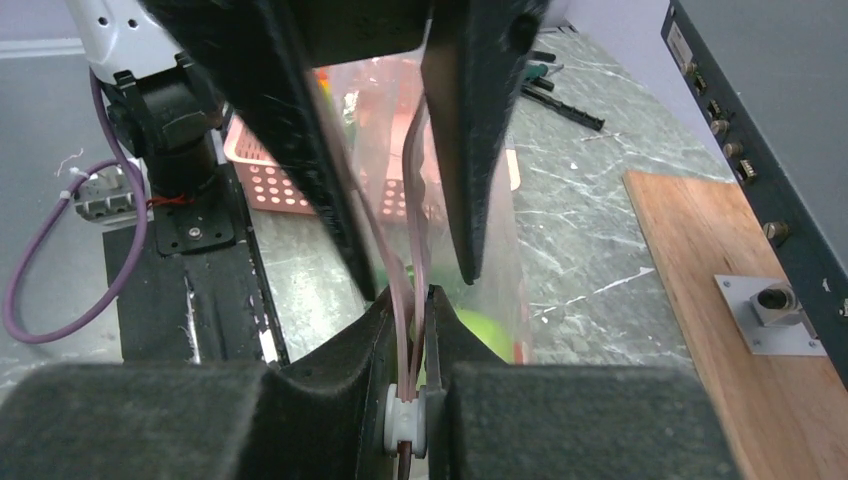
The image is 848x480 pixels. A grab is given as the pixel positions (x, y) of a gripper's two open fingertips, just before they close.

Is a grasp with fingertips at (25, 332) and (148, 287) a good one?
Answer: No

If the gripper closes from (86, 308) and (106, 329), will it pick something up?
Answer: Yes

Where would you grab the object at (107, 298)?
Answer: [[95, 298], [126, 314]]

